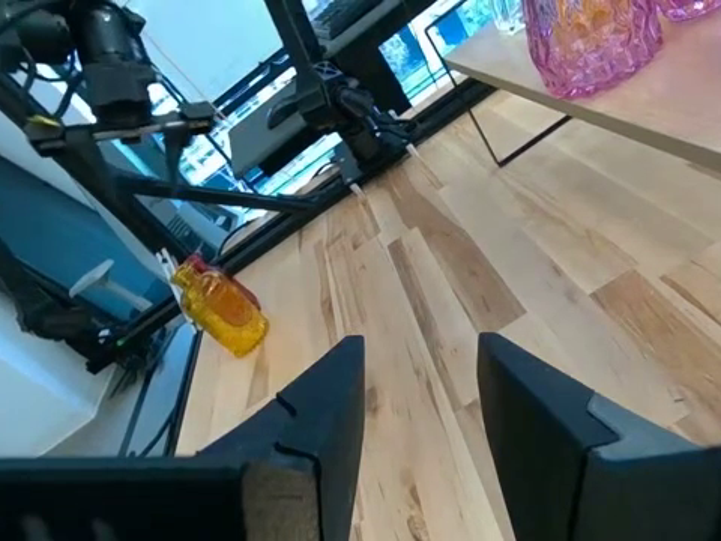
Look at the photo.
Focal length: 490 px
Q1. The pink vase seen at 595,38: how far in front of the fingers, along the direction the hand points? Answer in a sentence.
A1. To be level with the pink vase seen at 595,38, the gripper must still advance 7.8 inches.

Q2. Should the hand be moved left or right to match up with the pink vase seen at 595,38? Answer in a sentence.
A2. To center on the pink vase seen at 595,38, the arm must translate right.

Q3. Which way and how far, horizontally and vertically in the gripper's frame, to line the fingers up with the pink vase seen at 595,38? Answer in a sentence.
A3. To line the gripper up with the pink vase seen at 595,38 in its own frame, it should move 4.3 inches right and 3.2 inches up.

